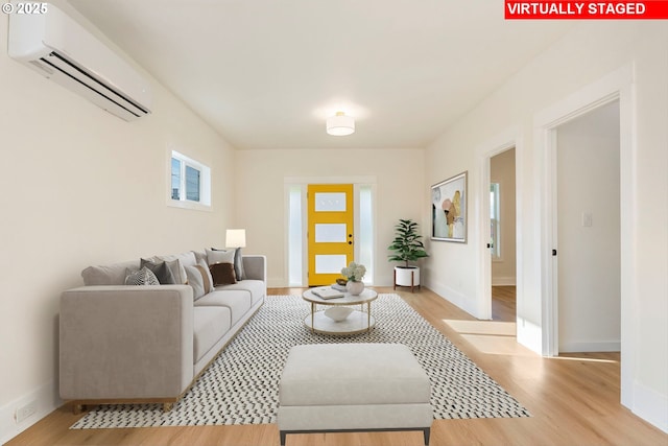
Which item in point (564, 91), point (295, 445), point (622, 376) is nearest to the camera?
point (295, 445)

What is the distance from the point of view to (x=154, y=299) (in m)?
2.04

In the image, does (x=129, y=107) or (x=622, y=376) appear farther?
(x=129, y=107)

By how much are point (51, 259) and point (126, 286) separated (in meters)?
0.52

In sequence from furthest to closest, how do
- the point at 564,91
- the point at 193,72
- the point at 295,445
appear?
the point at 193,72
the point at 564,91
the point at 295,445

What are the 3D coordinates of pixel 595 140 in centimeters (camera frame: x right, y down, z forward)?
(232, -73, 298)

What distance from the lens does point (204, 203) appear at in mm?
5016

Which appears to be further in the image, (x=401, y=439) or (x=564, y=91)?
(x=564, y=91)

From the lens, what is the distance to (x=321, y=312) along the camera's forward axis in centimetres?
418

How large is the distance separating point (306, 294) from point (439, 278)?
288 cm

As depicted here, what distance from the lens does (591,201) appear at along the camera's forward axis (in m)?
2.98

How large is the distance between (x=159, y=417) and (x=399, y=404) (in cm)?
144

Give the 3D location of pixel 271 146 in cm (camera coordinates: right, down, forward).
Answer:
(-115, -141, 623)

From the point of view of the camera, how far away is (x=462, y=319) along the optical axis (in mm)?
4211

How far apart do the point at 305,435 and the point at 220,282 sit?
7.99 feet

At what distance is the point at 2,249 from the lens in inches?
72.1

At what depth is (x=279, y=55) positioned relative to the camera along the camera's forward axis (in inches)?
117

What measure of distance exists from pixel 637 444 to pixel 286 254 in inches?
211

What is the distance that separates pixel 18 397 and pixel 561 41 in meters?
4.44

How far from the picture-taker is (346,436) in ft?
6.08

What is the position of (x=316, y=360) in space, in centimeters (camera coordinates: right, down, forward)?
(-9, 74, 180)

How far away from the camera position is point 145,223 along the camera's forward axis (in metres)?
3.25

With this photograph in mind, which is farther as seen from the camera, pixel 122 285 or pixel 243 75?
pixel 243 75
